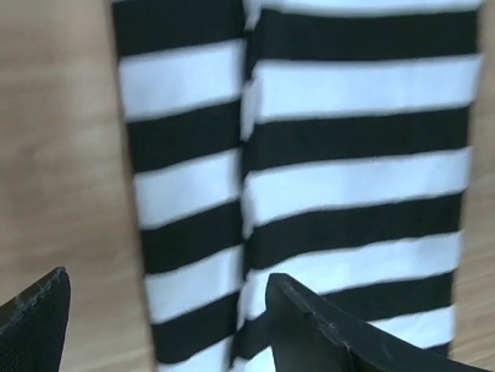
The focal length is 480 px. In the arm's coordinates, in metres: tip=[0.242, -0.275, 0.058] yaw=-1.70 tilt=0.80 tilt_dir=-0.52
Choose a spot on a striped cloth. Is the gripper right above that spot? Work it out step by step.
Striped cloth: pixel (298, 65)
Spot straight below the gripper: (140, 263)
Gap right in the picture ≈ 0.057 m
Gap up in the picture ≈ 0.073 m
Picture right, in the arm's axes = (cos(yaw), sin(yaw)) = (cos(-1.70), sin(-1.70)) = (-0.129, -0.992)
Picture up, in the arm's axes = (-sin(yaw), cos(yaw)) = (0.992, -0.129)
Move = gap right · picture right + gap up · picture up = 0.057 · (-0.129, -0.992) + 0.073 · (0.992, -0.129) = (0.065, -0.066) m
Target = tip + move = (0.242, -0.275) + (0.065, -0.066) = (0.307, -0.341) m
Length of the move = √(0.065² + (-0.066)²) = 0.093 m
Lined up (within 0.02 m)? 0.093 ≥ 0.02, so no
